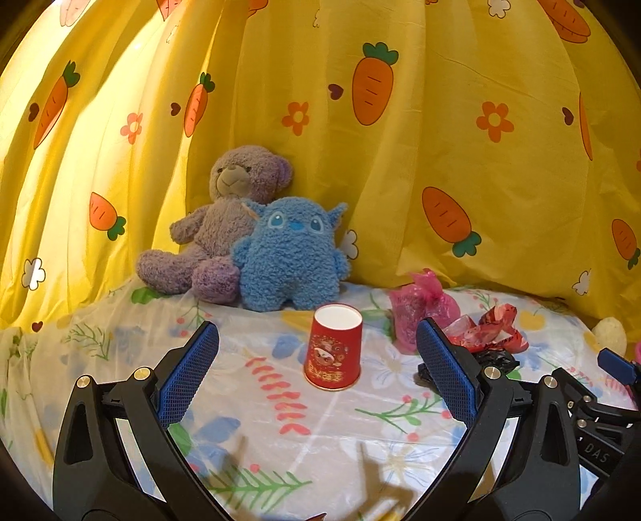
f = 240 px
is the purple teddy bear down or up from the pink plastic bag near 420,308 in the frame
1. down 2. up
2. up

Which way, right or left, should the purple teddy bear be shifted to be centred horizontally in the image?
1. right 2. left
1. right

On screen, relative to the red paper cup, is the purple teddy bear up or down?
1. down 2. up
2. up

